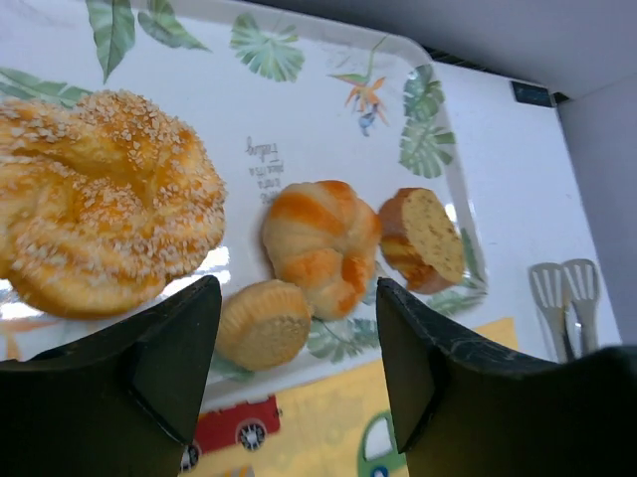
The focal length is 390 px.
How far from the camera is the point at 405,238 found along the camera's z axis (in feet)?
1.16

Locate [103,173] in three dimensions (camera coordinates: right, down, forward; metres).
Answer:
(-0.107, -0.036, 0.200)

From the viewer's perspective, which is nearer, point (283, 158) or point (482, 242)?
point (283, 158)

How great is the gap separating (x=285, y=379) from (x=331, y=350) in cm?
4.7

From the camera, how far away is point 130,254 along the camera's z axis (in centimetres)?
18.3

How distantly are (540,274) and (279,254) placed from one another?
1.293ft

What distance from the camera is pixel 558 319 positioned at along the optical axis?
50.4 cm

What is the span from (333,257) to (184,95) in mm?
169

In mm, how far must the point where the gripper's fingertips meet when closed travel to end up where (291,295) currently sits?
120

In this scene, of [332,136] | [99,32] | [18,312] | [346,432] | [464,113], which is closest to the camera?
[18,312]

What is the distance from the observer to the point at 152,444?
0.09 meters

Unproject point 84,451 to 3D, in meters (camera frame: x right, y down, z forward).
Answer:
(-0.038, 0.035, 0.065)

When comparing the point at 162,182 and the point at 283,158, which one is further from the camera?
the point at 283,158

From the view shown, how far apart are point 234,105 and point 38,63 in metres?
0.13

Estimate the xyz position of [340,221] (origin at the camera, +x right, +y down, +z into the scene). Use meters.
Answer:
(0.022, -0.015, 0.286)

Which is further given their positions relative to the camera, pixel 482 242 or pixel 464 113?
pixel 464 113

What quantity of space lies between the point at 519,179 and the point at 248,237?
15.90 inches

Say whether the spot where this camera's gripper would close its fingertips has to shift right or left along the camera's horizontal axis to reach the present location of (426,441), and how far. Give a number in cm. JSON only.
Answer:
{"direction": "right", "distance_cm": 3.1}

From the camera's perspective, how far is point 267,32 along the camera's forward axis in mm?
351

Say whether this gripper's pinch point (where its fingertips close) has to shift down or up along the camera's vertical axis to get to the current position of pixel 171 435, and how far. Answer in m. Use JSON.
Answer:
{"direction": "down", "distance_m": 0.032}

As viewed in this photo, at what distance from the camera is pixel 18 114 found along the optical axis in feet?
0.57

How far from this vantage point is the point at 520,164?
532 mm

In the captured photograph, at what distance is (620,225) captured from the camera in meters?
0.61

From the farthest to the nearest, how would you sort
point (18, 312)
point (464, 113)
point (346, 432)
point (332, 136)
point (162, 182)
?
point (464, 113), point (332, 136), point (346, 432), point (18, 312), point (162, 182)

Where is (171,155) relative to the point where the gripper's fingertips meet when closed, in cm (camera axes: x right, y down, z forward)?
(-6.8, -6.2, 5.6)

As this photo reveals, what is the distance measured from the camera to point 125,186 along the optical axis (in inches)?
8.00

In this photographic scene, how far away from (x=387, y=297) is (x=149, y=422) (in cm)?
7.7
